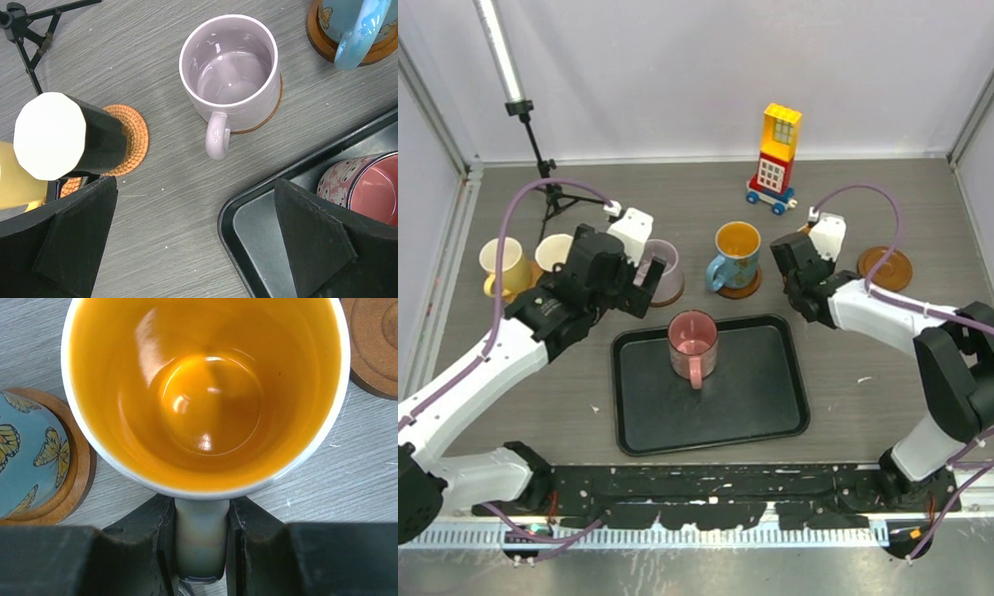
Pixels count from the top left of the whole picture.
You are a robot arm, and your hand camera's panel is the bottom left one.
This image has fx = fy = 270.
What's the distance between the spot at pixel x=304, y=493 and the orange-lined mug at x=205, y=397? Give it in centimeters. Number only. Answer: 11.0
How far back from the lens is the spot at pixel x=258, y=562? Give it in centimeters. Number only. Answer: 4.9
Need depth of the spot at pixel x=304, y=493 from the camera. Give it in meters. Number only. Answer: 0.203
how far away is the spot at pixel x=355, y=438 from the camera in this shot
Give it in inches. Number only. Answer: 8.0
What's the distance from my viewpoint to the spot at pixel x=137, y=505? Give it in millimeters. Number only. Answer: 209
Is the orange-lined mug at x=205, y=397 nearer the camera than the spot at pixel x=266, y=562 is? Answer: no
